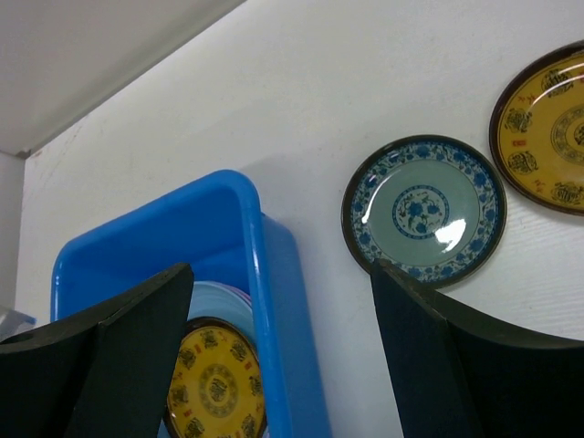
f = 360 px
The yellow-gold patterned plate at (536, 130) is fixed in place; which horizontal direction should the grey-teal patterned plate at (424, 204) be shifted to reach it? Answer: right
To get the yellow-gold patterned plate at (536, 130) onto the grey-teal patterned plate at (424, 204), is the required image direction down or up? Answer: down
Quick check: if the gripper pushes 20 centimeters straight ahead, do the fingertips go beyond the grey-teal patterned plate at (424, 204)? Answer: yes
